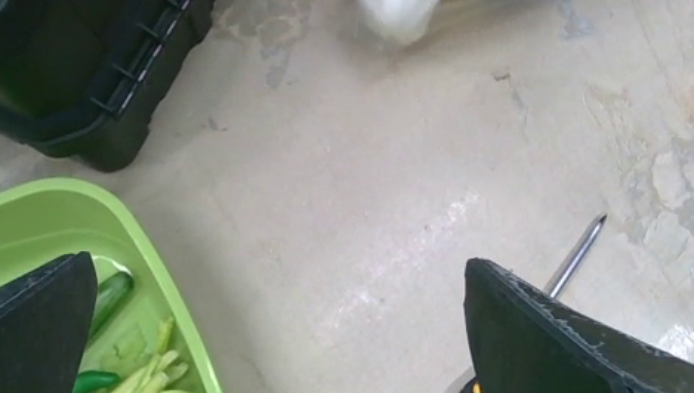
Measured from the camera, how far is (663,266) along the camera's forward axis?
468mm

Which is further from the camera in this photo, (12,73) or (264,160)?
(264,160)

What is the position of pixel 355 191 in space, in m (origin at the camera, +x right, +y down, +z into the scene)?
(0.006, -0.004, 0.478)

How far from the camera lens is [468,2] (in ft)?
1.63

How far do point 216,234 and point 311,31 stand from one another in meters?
0.18

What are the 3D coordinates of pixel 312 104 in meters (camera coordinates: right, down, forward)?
(-0.027, -0.073, 0.497)

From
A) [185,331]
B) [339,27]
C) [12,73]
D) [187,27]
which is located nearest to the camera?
[12,73]

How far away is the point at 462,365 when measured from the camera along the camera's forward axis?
0.45 meters

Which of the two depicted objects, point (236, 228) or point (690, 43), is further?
point (690, 43)

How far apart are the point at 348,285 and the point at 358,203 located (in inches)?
2.42

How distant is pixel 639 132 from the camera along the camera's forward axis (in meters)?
0.50

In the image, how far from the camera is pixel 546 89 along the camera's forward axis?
504 mm

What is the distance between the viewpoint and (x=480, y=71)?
507 millimetres

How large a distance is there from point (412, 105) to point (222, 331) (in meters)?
0.22

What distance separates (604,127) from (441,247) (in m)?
0.16

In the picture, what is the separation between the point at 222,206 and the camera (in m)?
0.47

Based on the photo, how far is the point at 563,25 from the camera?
520 millimetres

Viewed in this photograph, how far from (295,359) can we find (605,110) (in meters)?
0.30

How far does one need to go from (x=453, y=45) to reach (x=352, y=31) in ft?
0.27

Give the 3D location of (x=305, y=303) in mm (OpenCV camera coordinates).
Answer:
(-30, 75, 454)

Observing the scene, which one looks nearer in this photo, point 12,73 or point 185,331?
point 12,73

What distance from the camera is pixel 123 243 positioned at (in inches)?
16.56

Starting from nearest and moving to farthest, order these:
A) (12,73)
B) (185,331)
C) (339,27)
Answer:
(12,73) < (185,331) < (339,27)
